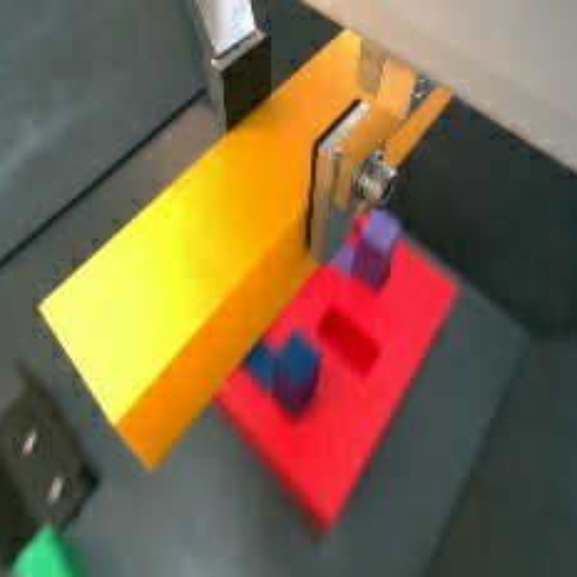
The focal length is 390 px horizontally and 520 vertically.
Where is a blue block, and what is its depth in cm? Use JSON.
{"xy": [297, 369], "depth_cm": 31.7}
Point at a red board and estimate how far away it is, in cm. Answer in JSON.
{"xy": [371, 346], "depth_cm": 39.7}
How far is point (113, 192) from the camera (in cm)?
54.9
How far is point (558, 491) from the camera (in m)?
0.321
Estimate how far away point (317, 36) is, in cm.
46.6
